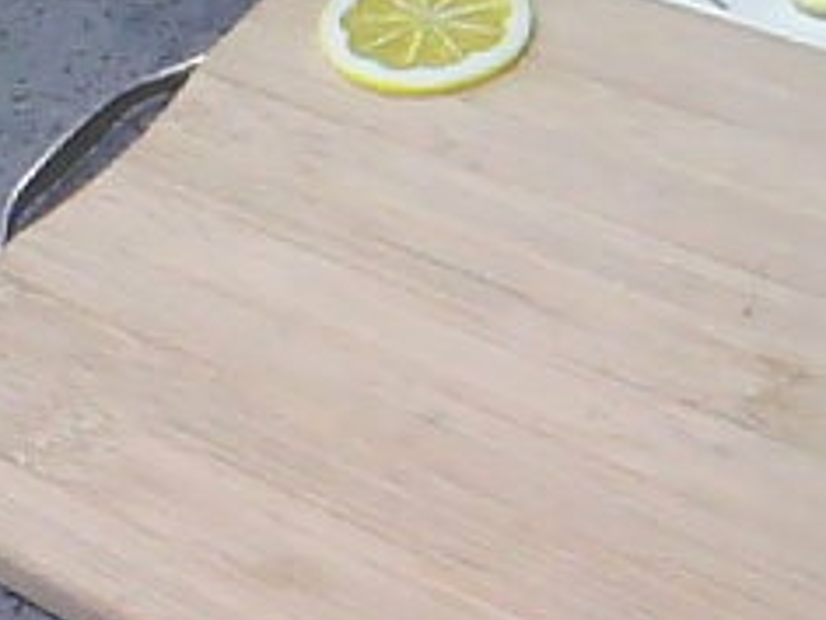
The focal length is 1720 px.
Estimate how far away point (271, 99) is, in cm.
46.5
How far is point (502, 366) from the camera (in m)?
0.395
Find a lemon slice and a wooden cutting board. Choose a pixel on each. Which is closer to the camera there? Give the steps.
Lemon slice: at (418, 26), depth ≈ 47.4 cm
Wooden cutting board: at (537, 436), depth ≈ 38.1 cm
Comparison: 38.1 < 47.4
Closer: wooden cutting board
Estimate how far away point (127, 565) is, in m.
0.368
